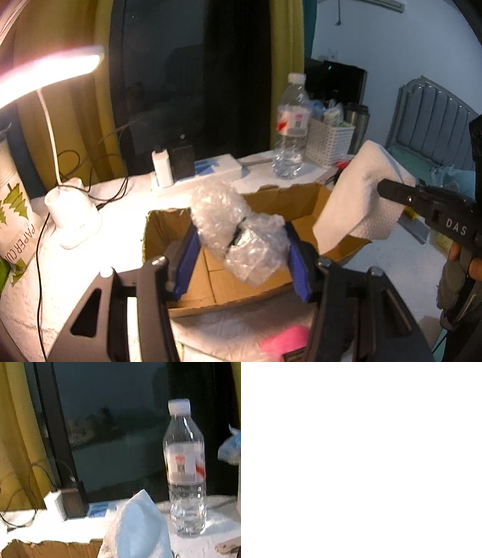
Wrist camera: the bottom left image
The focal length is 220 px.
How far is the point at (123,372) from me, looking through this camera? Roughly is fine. 82 cm
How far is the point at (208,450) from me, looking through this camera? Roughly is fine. 94 cm
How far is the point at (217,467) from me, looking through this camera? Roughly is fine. 95 cm
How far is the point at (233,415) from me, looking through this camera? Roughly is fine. 85 cm
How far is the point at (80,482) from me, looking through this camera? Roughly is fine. 43 cm
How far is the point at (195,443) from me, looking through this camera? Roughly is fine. 30 cm
